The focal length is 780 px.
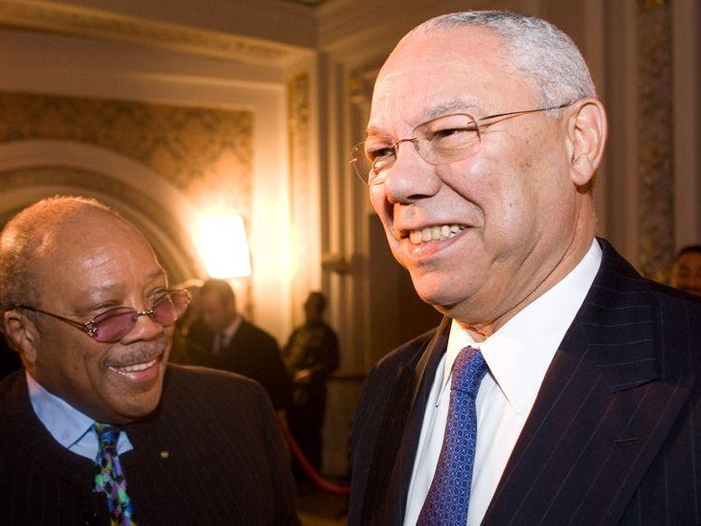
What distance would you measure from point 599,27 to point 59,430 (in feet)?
13.9

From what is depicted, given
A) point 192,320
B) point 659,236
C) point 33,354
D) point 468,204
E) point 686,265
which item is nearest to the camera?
point 468,204

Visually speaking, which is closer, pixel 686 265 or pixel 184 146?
pixel 686 265

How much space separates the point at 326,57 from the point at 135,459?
6187 mm

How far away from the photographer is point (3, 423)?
5.53 ft

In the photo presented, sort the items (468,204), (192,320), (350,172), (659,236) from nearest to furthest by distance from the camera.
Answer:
(468,204)
(659,236)
(192,320)
(350,172)

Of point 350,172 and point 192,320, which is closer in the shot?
point 192,320

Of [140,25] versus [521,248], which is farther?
[140,25]

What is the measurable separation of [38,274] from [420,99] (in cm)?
94

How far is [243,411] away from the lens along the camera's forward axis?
1914 millimetres

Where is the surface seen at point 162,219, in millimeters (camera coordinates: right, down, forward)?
(-1787, -409, 7377)

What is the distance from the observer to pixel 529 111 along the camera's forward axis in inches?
44.3

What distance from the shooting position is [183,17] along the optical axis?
6588mm

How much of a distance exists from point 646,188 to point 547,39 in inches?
150

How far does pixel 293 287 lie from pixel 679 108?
4172mm

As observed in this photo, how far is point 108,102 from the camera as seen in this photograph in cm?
719

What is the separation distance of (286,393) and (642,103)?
2.91m

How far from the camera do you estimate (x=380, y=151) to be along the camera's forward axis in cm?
125

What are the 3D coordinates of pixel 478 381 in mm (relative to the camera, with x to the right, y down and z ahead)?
(201, 187, 1221)

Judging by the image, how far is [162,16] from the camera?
6.46 m

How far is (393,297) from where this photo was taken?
22.0 feet

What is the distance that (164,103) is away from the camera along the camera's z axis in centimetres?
740

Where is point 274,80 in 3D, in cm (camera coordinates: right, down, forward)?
(-77, -184, 785)
